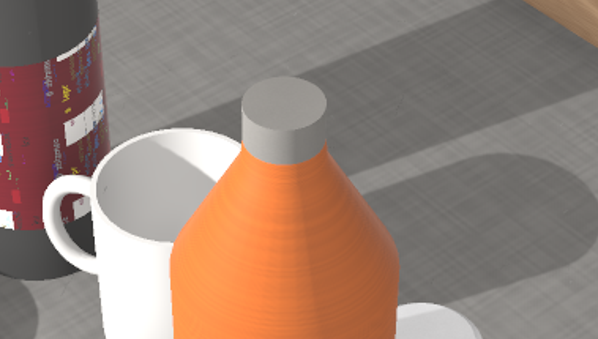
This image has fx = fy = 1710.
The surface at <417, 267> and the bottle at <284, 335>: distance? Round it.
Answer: 37 cm.
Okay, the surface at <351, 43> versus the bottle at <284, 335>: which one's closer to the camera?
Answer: The bottle at <284, 335>.
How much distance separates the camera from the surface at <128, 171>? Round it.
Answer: 92 cm.
